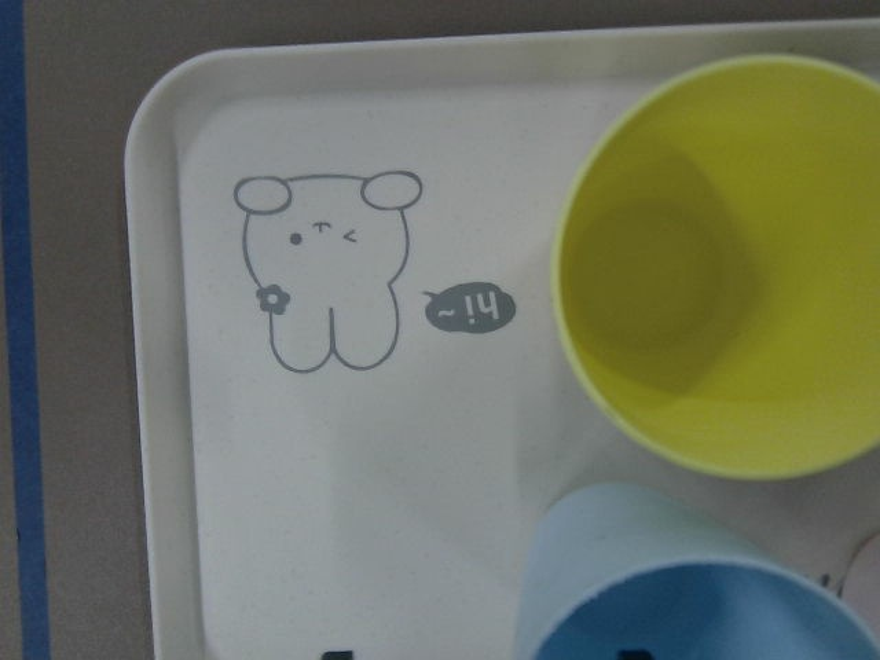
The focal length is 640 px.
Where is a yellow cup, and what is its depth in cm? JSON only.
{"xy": [717, 257], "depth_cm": 19.1}
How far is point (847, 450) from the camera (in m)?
0.12
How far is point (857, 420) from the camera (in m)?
0.12
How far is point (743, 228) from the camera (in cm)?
17.7
